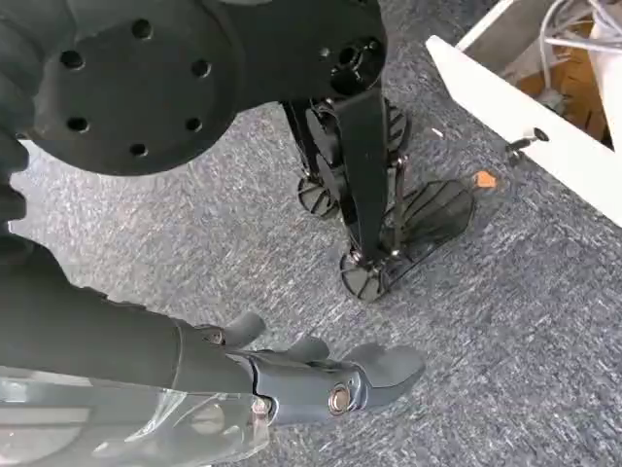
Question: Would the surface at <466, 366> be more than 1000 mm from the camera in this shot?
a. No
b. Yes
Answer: a.

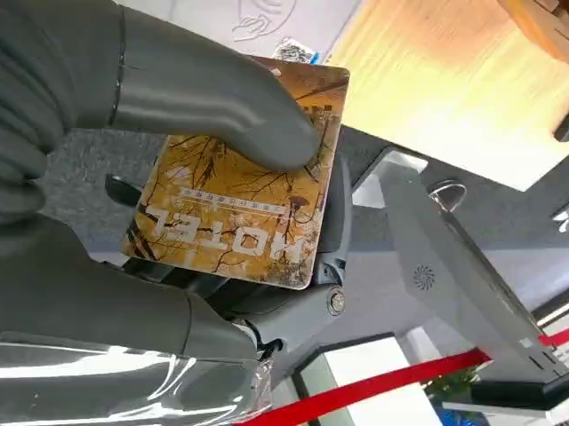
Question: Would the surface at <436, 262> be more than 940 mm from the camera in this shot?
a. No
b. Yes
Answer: b.

